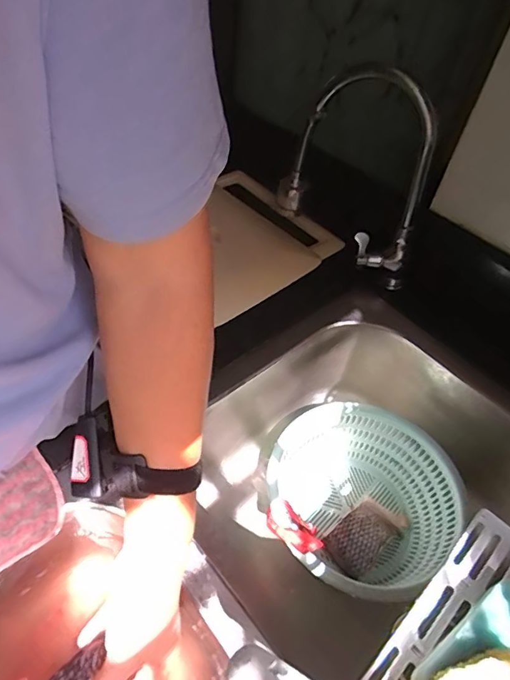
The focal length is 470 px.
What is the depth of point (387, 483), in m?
0.603
